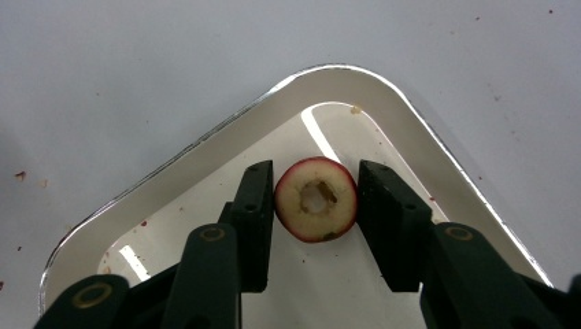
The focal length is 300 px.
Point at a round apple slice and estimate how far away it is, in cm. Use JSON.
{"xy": [315, 191], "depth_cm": 8.7}
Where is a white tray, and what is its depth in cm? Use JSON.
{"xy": [336, 113], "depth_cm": 12.0}
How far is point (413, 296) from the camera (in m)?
0.110
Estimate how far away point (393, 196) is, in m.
0.074
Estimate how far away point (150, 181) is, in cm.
10.7
